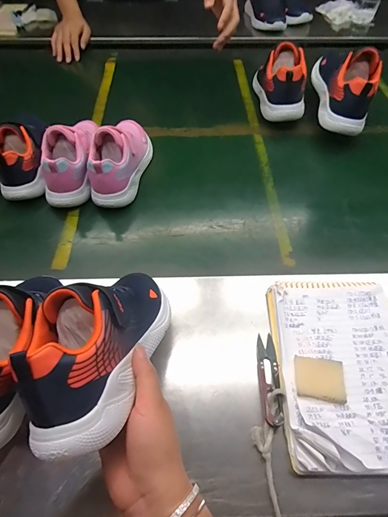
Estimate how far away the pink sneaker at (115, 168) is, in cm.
56.6
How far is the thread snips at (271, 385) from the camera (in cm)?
36.4
